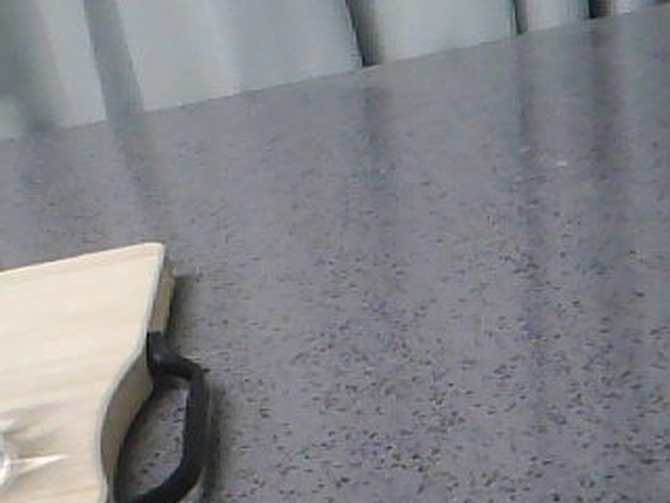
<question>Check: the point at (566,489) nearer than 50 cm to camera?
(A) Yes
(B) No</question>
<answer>(A) Yes</answer>
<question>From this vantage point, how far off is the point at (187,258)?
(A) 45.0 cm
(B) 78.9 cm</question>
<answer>(A) 45.0 cm</answer>
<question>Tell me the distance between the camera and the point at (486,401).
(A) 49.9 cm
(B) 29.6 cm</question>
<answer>(B) 29.6 cm</answer>
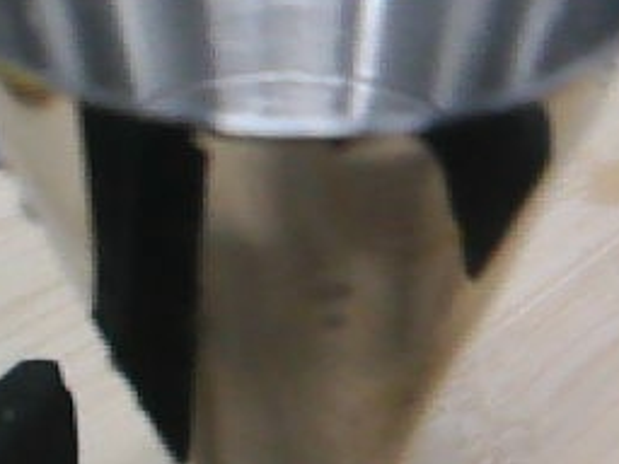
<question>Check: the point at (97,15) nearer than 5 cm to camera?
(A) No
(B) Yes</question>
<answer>(A) No</answer>
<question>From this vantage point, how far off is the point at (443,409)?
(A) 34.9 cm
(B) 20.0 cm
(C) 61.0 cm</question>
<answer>(B) 20.0 cm</answer>
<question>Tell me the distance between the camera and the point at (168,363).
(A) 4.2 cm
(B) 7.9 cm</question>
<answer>(B) 7.9 cm</answer>
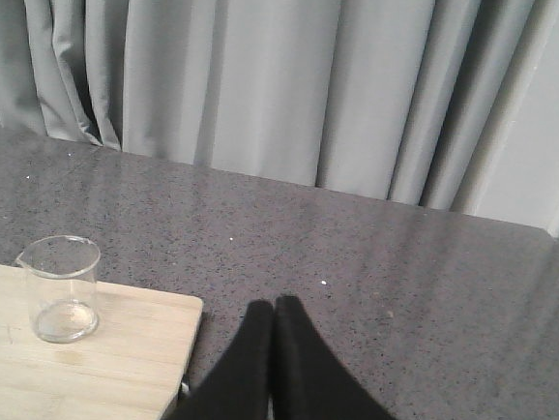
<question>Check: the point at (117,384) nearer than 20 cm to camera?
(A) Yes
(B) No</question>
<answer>(B) No</answer>
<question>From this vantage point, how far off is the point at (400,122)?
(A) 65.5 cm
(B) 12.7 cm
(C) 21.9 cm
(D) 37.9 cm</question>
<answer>(A) 65.5 cm</answer>
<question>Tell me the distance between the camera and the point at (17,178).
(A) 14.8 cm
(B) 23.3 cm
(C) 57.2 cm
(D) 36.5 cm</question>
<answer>(C) 57.2 cm</answer>
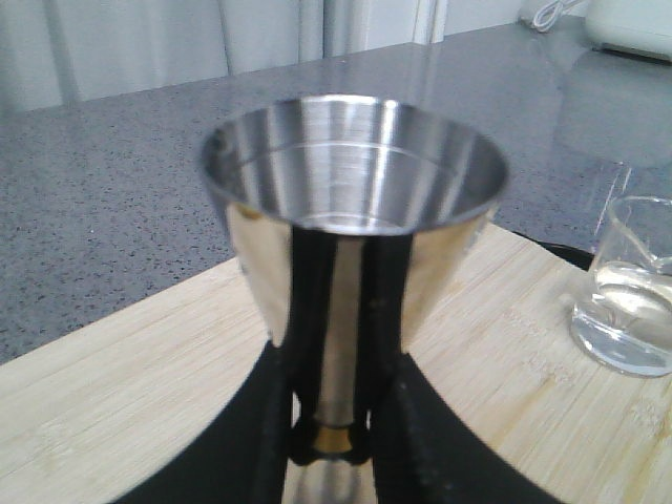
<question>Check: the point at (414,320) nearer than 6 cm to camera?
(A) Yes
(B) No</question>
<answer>(B) No</answer>
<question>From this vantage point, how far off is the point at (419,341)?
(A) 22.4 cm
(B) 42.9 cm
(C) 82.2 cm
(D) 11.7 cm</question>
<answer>(A) 22.4 cm</answer>
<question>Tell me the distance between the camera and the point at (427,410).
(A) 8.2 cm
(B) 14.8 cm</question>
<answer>(A) 8.2 cm</answer>
